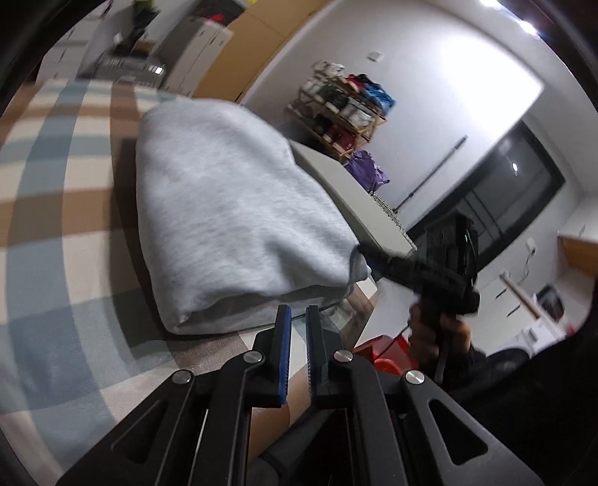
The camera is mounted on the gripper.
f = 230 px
Q1. Can you measure the point at <121, 160> to the point at <225, 336>, in inches? Use a full sentence.
A1. The point at <121, 160> and the point at <225, 336> sit about 9.8 inches from each other.

Q2. the depth at the point at <390, 126>, in inches? Use a full sentence.
A2. In this image, the depth of the point at <390, 126> is roughly 53.8 inches.

Q3. Which sits closer to the camera, the point at <453, 332> or the point at <322, 82>, in this frame? Use a full sentence.
A3. From the camera's viewpoint, the closer of the point at <453, 332> and the point at <322, 82> is the point at <453, 332>.

Q4. Camera distance of the point at <121, 160>, in inches? Use a full sentence.
A4. The distance from the camera to the point at <121, 160> is 7.8 inches.

Q5. Range to the point at <267, 401>, in inches? Use a full sentence.
A5. The depth at the point at <267, 401> is 2.6 inches.

Q6. Could you estimate how far the point at <225, 336> is from the camera, in inches? Use a full sentence.
A6. From the lens, the point at <225, 336> is about 6.9 inches away.

Q7. Estimate the distance between the camera and the point at <372, 408>. (in inches) Use a full sentence.
A7. The distance between the lens and the point at <372, 408> is 2.1 inches.

